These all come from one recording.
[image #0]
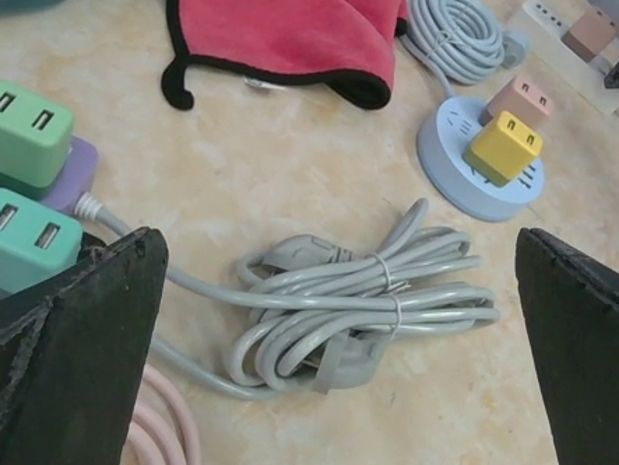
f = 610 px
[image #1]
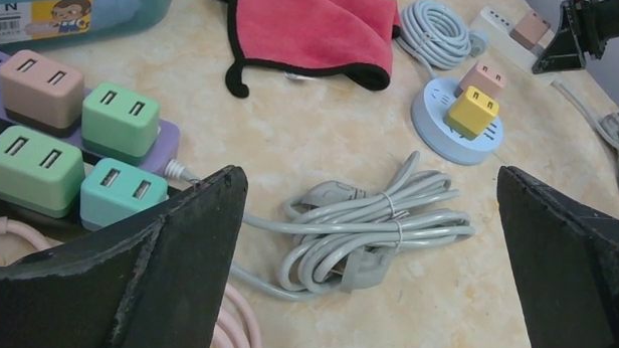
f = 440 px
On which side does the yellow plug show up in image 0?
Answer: right
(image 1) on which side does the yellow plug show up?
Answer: right
